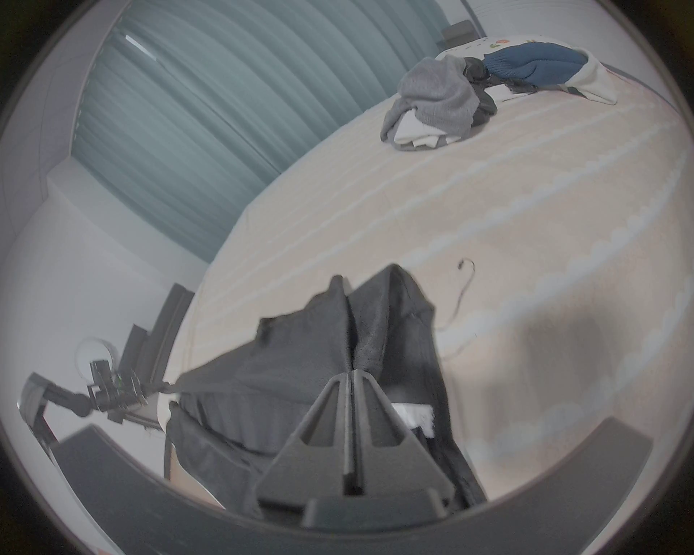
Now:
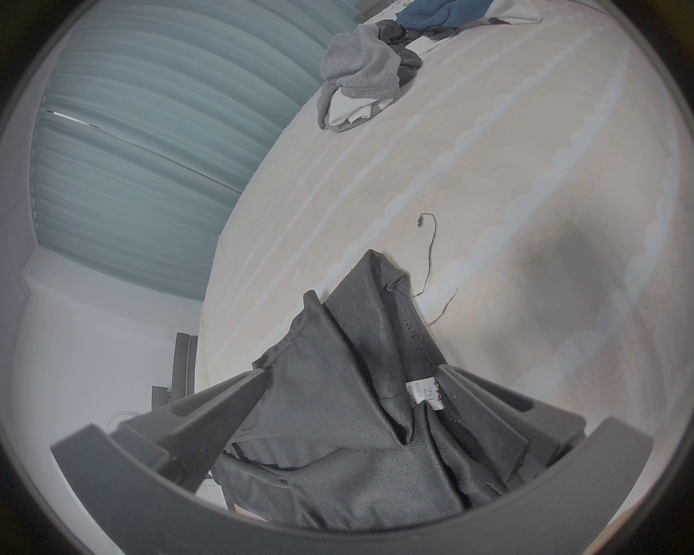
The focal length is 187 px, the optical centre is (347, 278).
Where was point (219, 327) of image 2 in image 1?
[222, 293]
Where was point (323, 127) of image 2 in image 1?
[384, 140]
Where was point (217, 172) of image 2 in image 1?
[264, 145]
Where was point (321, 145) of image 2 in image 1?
[378, 156]
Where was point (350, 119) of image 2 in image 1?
[415, 143]
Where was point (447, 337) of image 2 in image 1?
[455, 375]
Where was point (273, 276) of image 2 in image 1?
[296, 265]
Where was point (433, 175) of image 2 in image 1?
[482, 226]
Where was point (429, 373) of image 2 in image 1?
[428, 401]
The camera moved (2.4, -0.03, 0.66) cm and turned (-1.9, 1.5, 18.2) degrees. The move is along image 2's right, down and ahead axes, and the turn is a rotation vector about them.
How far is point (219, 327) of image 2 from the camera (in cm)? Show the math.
Match in image 1: (222, 293)
Lens distortion: too large to triangulate
Estimated depth ≈ 50.0 cm
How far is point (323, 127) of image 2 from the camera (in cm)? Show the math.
Match in image 1: (384, 140)
Lens distortion: too large to triangulate
Estimated depth ≈ 34.6 cm
